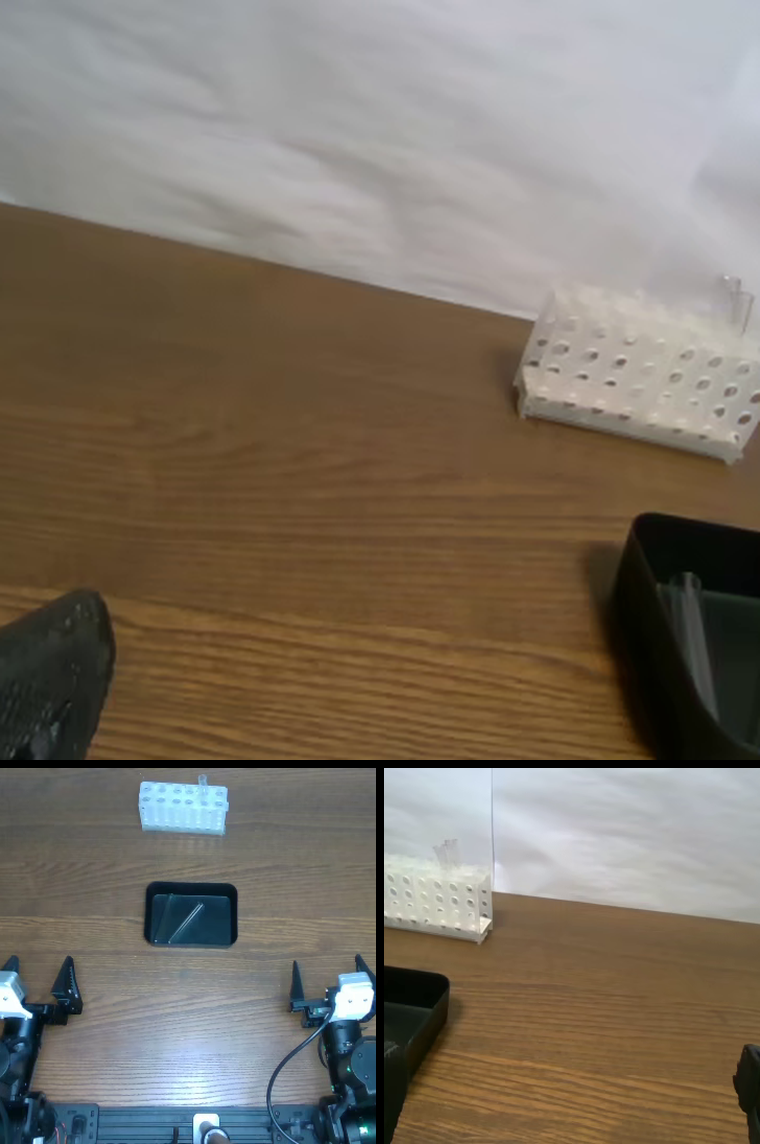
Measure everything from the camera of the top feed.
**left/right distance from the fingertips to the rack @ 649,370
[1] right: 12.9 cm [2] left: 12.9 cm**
1

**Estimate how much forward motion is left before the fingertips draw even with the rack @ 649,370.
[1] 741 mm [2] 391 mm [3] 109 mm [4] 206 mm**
2

